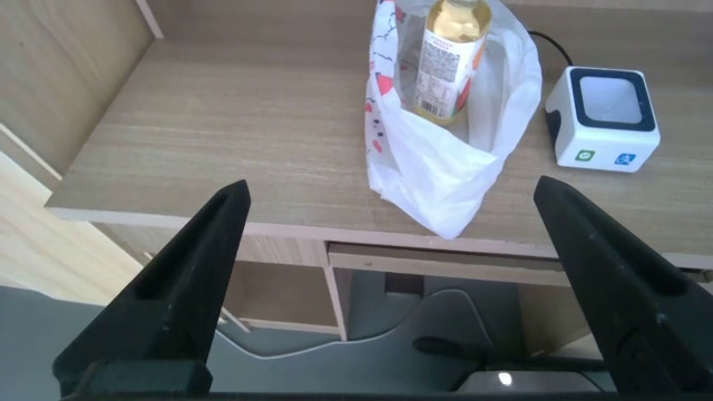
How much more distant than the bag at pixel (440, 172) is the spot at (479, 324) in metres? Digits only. 0.683
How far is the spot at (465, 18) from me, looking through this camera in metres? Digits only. 0.355
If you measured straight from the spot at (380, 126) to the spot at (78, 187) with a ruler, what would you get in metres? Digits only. 0.350
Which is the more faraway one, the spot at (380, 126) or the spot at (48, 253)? spot at (48, 253)
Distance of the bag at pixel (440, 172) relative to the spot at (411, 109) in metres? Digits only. 0.198
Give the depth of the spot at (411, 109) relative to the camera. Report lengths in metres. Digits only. 0.482
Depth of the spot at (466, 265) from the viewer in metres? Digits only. 0.457
